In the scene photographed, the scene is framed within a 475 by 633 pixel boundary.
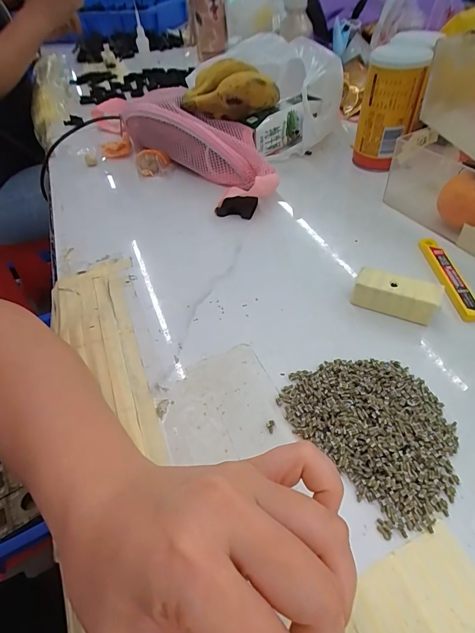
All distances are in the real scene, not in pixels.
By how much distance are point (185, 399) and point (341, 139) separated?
0.44 metres

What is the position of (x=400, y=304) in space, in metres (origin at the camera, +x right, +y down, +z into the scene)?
(0.132, -0.010, 0.283)

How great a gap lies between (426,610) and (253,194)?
367mm

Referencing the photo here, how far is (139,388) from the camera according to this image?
264 mm

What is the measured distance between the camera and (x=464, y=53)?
34.1 cm

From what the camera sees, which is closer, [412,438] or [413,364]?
[412,438]

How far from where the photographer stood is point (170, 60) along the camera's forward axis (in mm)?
975

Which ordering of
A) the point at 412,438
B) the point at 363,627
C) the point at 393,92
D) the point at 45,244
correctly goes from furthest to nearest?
the point at 45,244
the point at 393,92
the point at 412,438
the point at 363,627

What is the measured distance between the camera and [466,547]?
0.616ft

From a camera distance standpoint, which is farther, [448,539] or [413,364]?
[413,364]

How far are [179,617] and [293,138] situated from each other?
21.40 inches

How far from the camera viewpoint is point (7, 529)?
0.45m

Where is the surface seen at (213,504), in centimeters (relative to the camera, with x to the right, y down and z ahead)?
(-0.8, 6.4, 12.0)

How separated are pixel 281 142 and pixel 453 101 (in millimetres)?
212

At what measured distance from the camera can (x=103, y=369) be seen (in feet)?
0.89

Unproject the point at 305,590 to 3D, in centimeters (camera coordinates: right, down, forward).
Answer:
(2.1, 8.5, 10.9)

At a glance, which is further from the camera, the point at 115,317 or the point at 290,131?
the point at 290,131

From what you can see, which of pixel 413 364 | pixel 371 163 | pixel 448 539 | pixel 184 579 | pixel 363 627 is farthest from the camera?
pixel 371 163

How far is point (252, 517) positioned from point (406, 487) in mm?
127

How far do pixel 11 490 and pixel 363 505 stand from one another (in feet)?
1.61

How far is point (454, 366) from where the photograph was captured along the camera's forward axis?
0.867 feet

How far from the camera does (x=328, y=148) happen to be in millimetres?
504

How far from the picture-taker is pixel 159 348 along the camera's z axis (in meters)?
0.29
